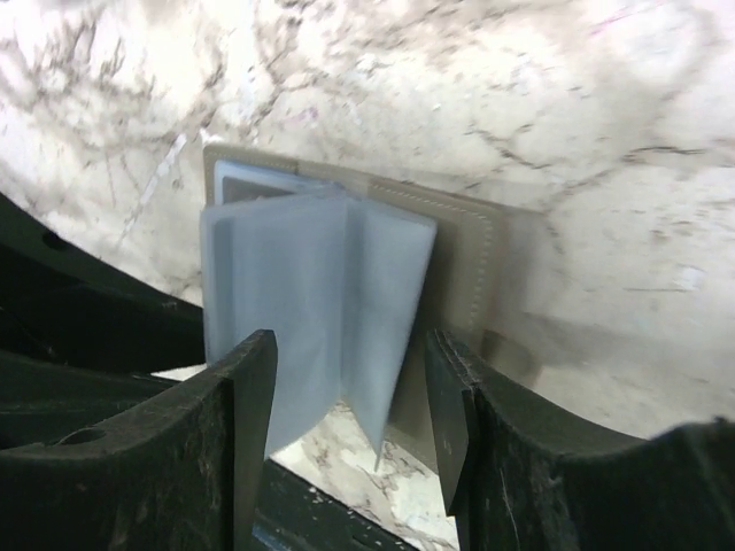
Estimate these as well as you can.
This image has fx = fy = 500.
The estimated depth of the surface at <53, 385> from the camera is 0.140 m.
Taking depth into account, the surface at <502, 146> and the surface at <461, 427> are 0.101 m apart.
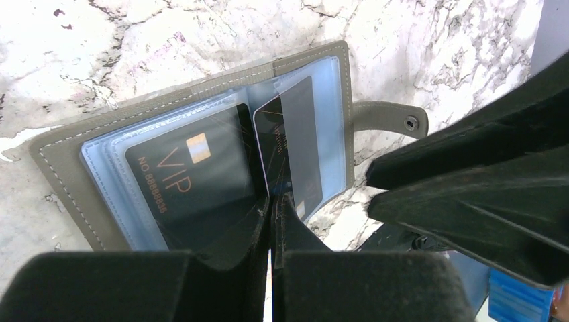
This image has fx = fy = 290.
The estimated depth of the surface at <68, 177> from the camera is 0.100 m.
Taking depth into account, the surface at <68, 177> and the surface at <315, 208> are 0.133 m apart.
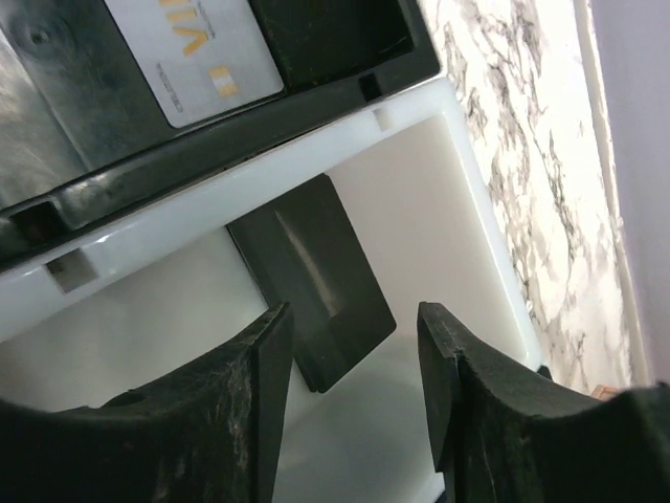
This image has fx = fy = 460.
The estimated depth of the surface at <557, 254> from the camera is 0.330 m.
Taking depth into account, the surface at <557, 254> and the surface at <161, 41> are 0.291 m apart.
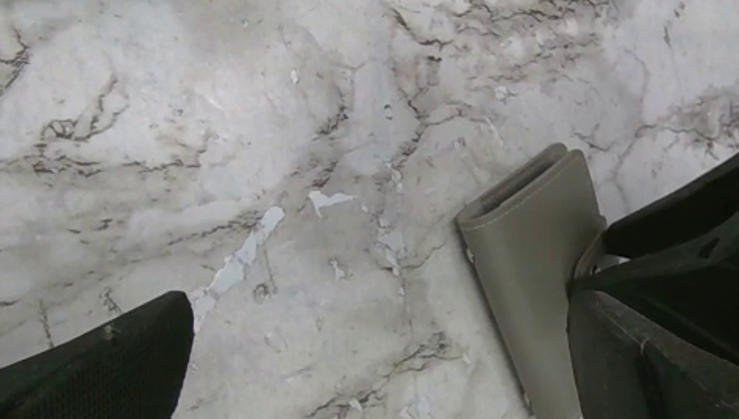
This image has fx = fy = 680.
The estimated depth of the surface at <183, 191> from the camera is 0.217 m.
Taking depth into account, the surface at <660, 49> and the surface at <307, 383> are 0.260 m apart.
